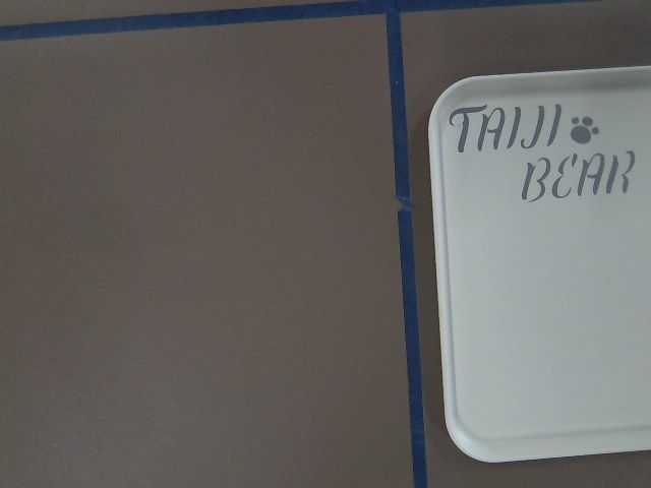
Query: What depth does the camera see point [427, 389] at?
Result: 0.338 m.
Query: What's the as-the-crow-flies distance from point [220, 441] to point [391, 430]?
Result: 0.123 m.
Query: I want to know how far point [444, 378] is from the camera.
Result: 0.333 m.
